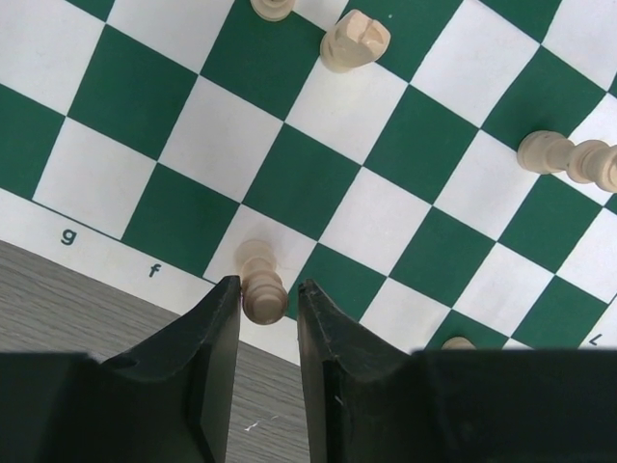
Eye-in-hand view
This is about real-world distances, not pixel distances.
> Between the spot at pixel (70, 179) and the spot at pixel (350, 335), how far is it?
12.8 centimeters
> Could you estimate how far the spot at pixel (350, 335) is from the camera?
9.1 centimeters
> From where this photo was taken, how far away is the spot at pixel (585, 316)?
21.7 centimeters
